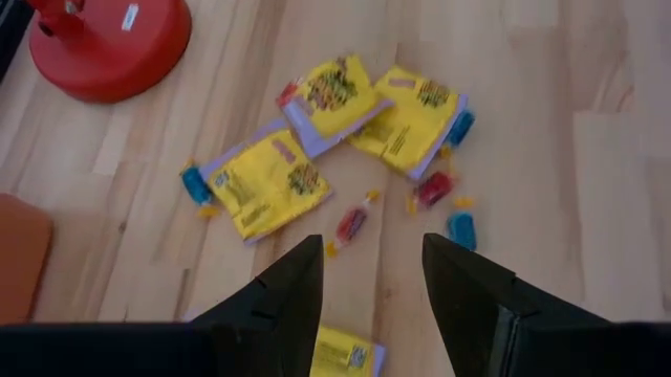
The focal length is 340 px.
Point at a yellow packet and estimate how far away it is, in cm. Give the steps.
Position in the image: (264, 179)
Edge pixels: (226, 207), (306, 156)
Span in pixels = √((306 − 226)² + (207 − 156)²) = 95 px
True span ≈ 7.3 cm
Distance from the camera = focal length × true span ÷ span in pixels = 340 × 7.3 ÷ 95 = 26.1 cm
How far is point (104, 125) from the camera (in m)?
0.307
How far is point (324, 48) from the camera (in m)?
0.305
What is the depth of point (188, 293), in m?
0.254
